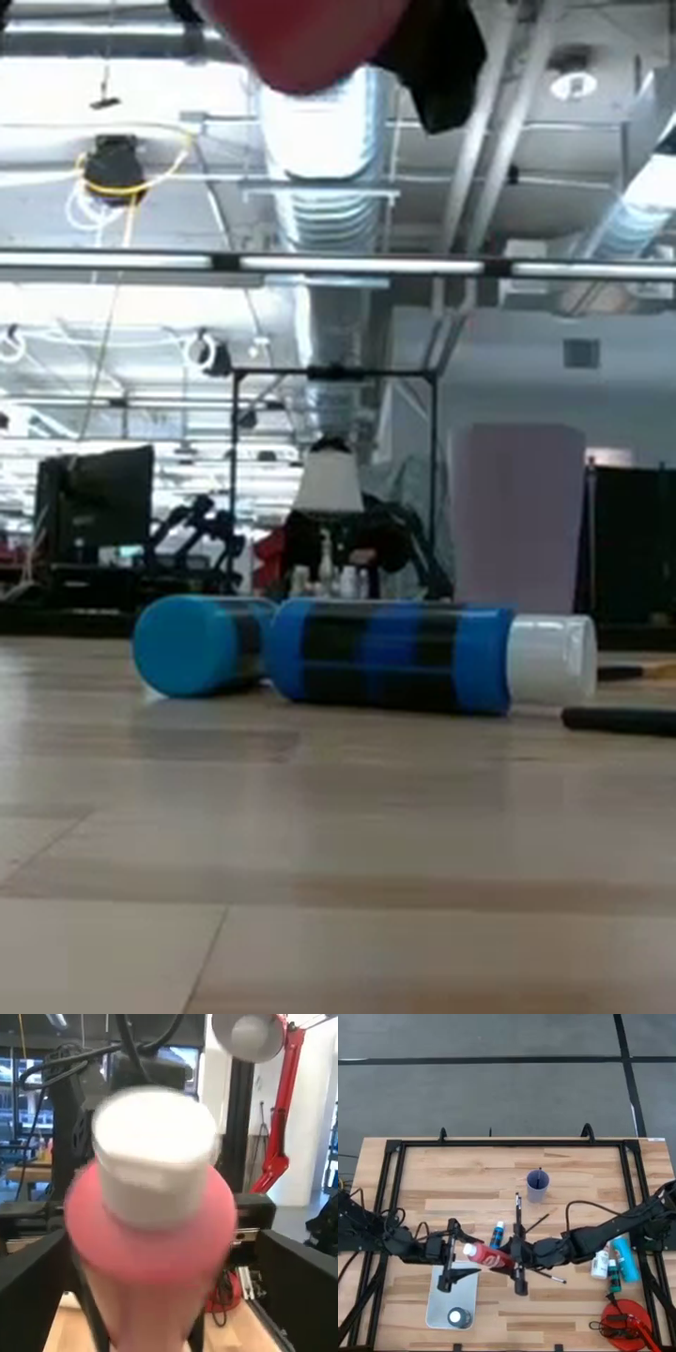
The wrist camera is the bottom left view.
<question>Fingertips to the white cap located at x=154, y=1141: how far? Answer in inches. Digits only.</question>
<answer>2.1</answer>
